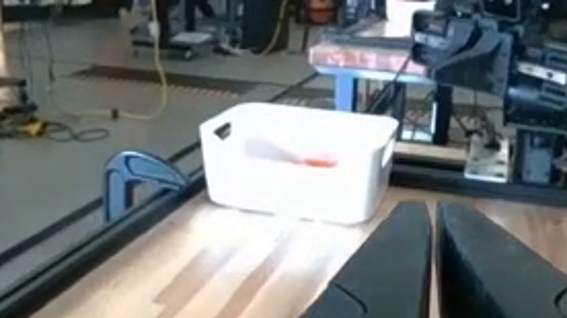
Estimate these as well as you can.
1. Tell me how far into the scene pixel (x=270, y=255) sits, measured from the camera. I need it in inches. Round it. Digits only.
24
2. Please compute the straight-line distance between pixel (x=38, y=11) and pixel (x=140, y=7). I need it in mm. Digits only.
805
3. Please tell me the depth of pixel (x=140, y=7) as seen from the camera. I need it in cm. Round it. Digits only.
581
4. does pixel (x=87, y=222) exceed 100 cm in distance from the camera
Yep
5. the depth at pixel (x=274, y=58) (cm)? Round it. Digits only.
595
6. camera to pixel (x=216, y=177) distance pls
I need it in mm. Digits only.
710
